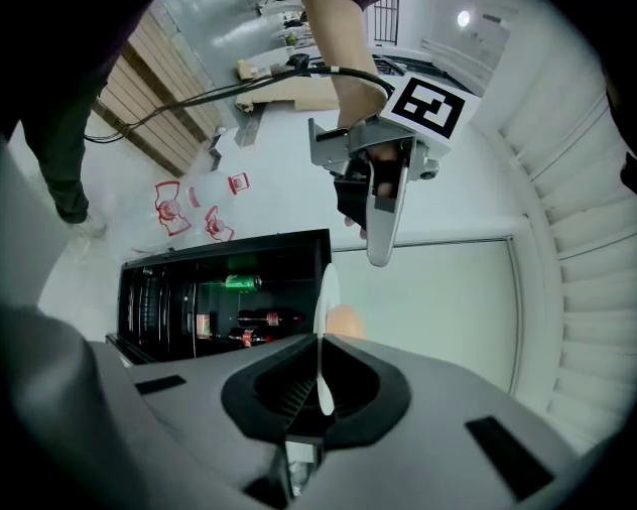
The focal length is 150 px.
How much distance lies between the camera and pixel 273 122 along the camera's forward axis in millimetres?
1176

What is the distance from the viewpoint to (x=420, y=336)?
79.9 cm

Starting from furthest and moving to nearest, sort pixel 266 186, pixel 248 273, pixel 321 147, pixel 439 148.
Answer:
1. pixel 266 186
2. pixel 248 273
3. pixel 321 147
4. pixel 439 148

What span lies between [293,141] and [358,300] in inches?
51.28

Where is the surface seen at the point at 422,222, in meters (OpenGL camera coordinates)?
(0.595, 0.188, -0.758)

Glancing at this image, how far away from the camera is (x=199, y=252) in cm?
36.7

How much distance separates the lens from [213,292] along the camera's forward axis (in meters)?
0.612

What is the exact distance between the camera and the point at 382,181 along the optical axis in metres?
0.130

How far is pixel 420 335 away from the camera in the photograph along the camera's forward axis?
2.626ft

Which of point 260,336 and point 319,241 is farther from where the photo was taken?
point 260,336

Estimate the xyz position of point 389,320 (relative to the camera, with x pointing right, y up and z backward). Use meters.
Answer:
(0.442, -0.406, -0.854)

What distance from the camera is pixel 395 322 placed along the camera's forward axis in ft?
2.773

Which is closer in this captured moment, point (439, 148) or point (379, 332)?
point (439, 148)

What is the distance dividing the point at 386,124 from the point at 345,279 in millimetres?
890

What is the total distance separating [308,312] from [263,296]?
0.663 ft

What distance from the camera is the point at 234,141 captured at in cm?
107.4

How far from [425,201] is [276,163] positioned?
1.072 metres

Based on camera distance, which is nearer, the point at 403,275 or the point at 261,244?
the point at 261,244

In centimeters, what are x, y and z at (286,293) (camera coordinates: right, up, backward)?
(-12.9, -15.8, -60.0)

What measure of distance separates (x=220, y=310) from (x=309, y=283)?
16.91 inches

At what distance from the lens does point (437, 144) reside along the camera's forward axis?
3.45 inches

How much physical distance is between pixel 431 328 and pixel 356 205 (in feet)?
3.483

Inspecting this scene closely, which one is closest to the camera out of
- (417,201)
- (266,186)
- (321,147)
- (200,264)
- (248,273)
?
(321,147)
